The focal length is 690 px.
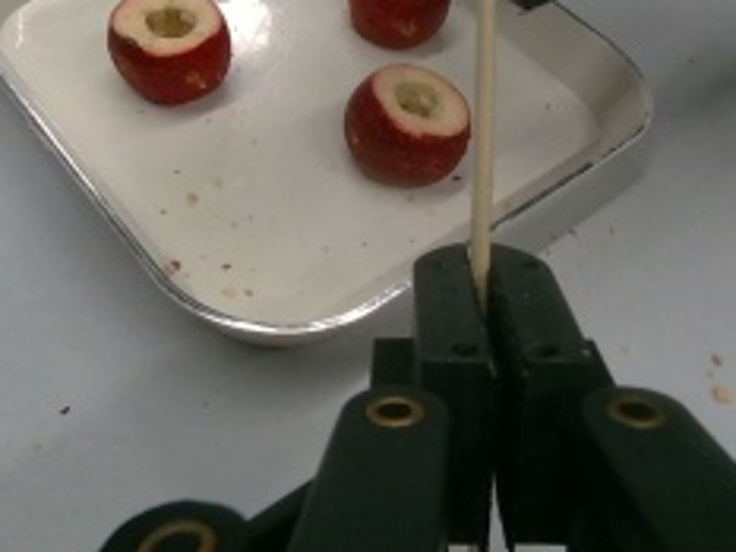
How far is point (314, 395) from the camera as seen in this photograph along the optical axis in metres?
0.143

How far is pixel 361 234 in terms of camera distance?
166 millimetres

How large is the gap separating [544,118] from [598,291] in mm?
61

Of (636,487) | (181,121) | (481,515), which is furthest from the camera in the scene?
(181,121)

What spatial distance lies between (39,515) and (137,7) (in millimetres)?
120

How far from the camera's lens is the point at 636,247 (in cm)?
18.1

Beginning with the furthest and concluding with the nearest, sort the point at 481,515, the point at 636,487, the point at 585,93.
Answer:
the point at 585,93 → the point at 481,515 → the point at 636,487

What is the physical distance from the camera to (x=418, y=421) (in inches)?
2.64

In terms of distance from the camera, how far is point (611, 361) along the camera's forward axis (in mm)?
159

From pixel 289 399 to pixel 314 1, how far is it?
13.5cm

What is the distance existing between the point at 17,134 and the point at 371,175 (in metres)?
0.088

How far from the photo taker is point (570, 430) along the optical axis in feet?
0.227

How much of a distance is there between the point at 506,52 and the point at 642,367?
4.45 inches

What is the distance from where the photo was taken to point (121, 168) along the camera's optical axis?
16.7 cm

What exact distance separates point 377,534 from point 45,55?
177mm

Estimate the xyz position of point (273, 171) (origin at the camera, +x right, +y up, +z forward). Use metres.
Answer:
(-0.023, 0.026, 0.173)

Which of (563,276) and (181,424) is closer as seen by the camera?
(181,424)

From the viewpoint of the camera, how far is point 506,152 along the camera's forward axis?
0.625 feet

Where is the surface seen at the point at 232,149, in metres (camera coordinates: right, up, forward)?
(-0.034, 0.032, 0.175)

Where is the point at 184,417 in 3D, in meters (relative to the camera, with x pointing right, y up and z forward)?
(-0.036, -0.028, 0.137)

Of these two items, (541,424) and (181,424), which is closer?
(541,424)

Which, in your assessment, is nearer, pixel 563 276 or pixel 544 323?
pixel 544 323

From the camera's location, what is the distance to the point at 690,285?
0.576ft
